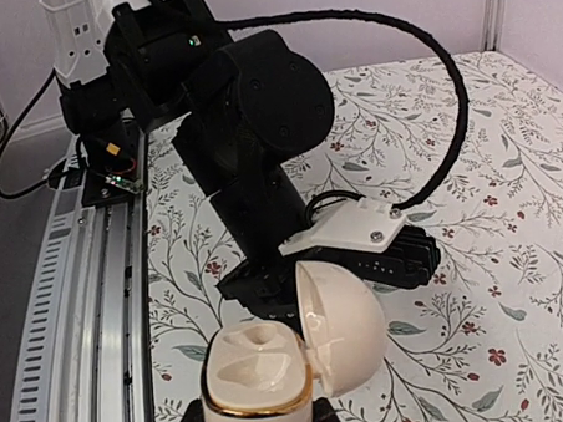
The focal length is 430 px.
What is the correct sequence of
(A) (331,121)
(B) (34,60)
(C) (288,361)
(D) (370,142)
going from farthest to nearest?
1. (B) (34,60)
2. (D) (370,142)
3. (A) (331,121)
4. (C) (288,361)

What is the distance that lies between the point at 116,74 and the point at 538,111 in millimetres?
617

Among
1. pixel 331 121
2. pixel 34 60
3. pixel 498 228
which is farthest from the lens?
pixel 34 60

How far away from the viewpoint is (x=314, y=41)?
0.741 meters

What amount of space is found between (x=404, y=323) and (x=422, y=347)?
2.8 centimetres

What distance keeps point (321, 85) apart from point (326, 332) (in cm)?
17.1

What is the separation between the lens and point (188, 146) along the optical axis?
0.272 m

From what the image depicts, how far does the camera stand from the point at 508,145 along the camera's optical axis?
1.707ft

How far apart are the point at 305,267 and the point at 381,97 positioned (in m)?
0.594

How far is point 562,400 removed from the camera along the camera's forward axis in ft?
0.872

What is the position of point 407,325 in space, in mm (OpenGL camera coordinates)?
(107, -97, -340)

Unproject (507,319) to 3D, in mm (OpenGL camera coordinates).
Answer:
(199, -95, -330)

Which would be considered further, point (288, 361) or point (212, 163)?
point (212, 163)

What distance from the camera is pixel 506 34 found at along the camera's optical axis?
76.2 cm

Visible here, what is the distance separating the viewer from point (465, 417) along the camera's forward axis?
0.273m

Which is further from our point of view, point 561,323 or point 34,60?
point 34,60

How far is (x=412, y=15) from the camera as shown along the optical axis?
753 mm

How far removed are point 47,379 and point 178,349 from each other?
0.125m

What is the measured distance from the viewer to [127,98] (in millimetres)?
268

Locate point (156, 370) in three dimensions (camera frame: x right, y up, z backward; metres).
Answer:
(-0.102, -0.133, -0.325)

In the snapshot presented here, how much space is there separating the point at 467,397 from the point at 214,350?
0.284m

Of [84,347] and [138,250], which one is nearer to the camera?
[84,347]

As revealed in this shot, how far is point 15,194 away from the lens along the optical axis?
1.725ft
